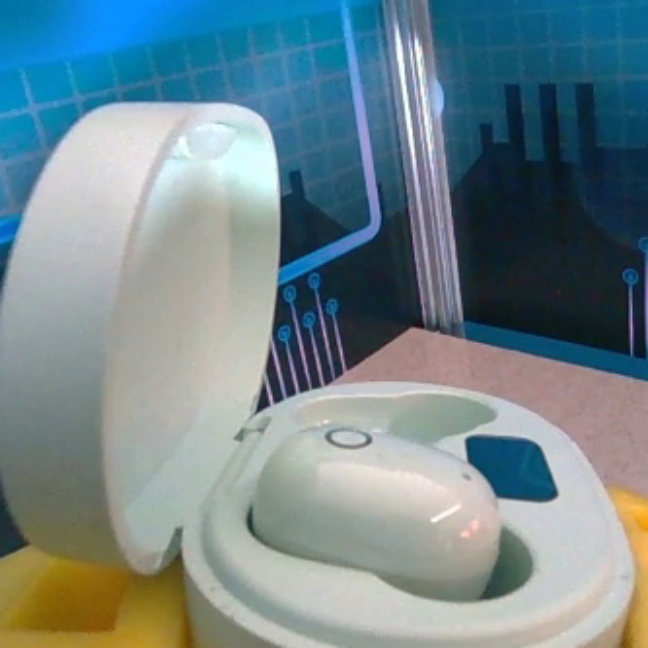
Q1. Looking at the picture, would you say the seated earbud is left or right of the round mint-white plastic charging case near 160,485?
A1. Right

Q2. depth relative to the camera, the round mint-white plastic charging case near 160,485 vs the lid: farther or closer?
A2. Farther

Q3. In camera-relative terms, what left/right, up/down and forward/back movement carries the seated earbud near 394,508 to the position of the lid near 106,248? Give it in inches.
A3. Left 0.7 inches, up 0.8 inches and back 0.4 inches

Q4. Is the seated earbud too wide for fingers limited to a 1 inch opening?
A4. No

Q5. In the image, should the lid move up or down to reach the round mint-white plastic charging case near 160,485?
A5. Down

